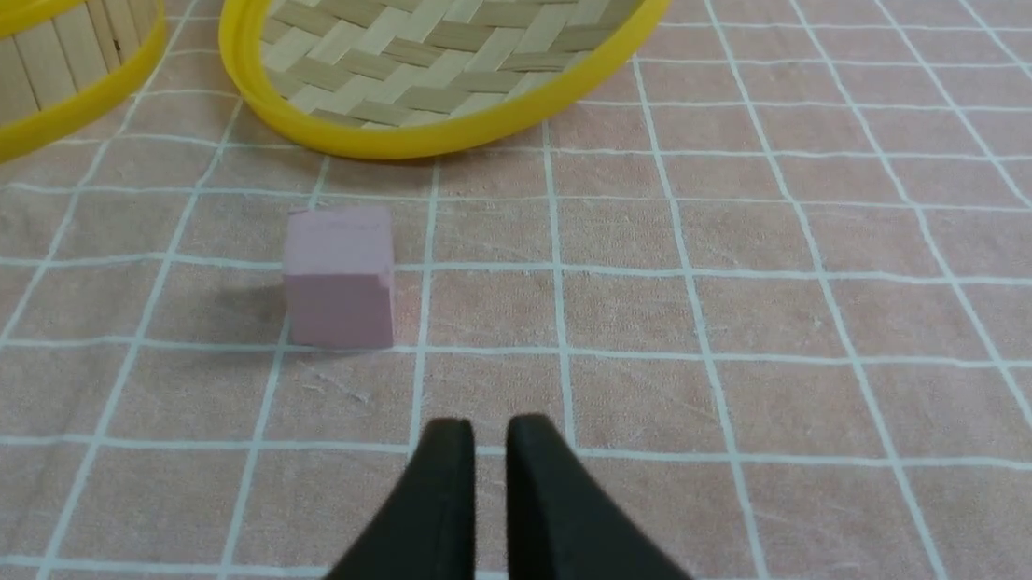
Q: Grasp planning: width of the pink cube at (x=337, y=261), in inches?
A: 1.3in
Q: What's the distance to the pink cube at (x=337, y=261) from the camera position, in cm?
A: 26.7cm
